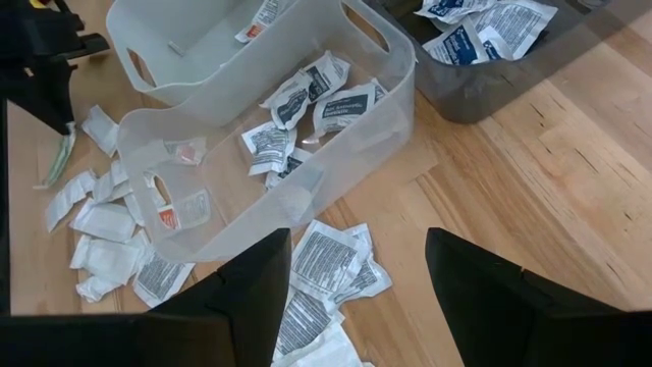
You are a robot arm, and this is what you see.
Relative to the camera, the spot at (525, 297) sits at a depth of 2.5 in.
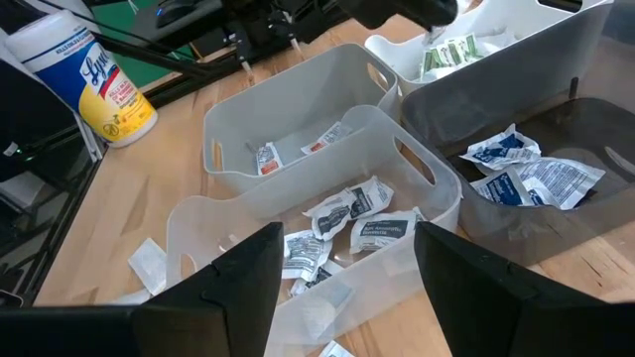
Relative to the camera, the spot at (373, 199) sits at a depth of 11.5 in.
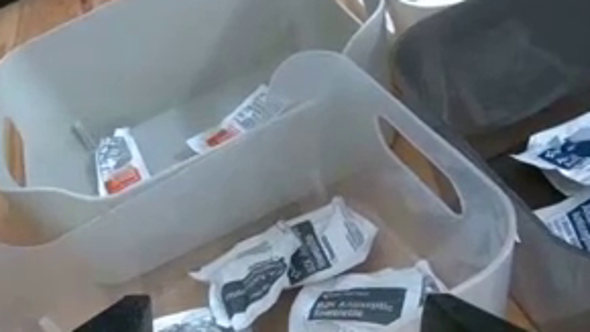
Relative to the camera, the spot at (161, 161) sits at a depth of 15.2 in.
